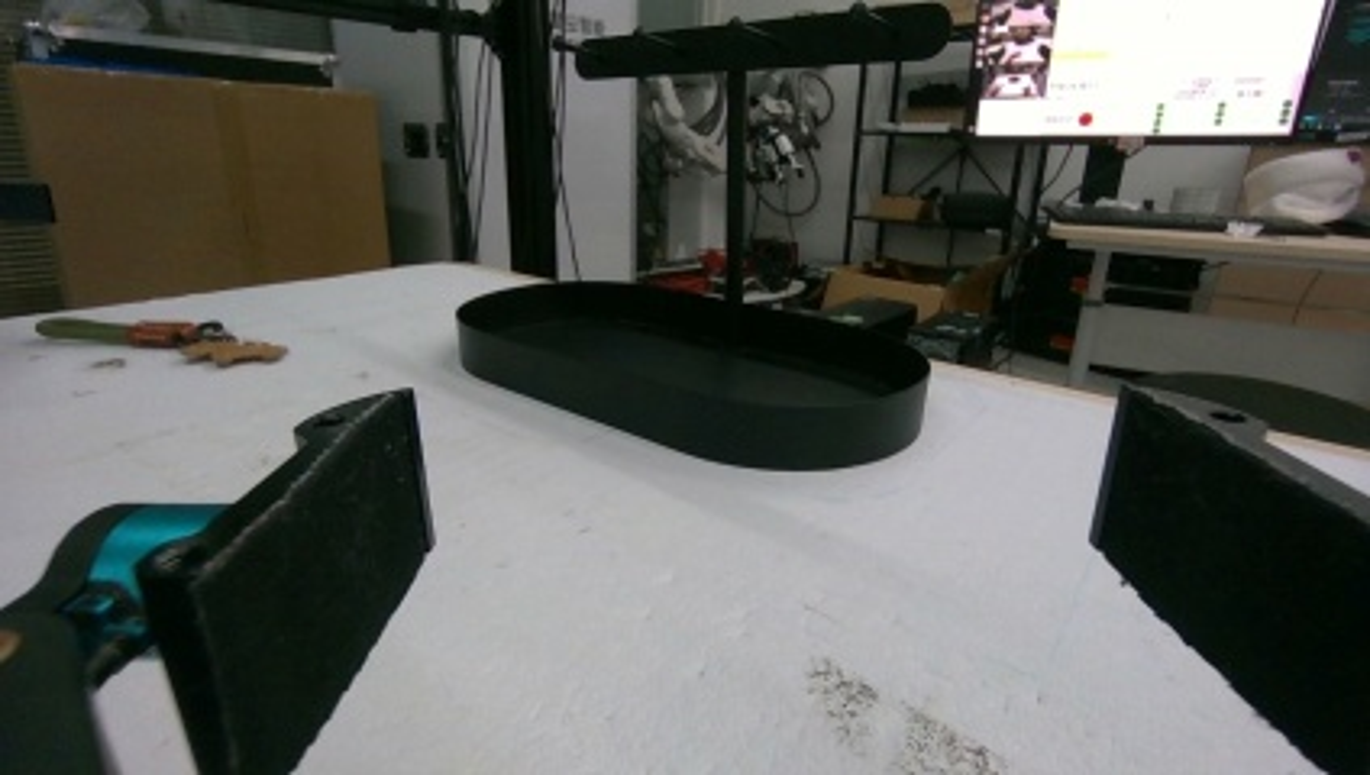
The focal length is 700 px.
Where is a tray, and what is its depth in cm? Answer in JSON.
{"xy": [735, 405], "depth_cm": 29.4}
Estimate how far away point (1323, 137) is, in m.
1.325
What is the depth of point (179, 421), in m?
0.335
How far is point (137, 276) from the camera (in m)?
1.771
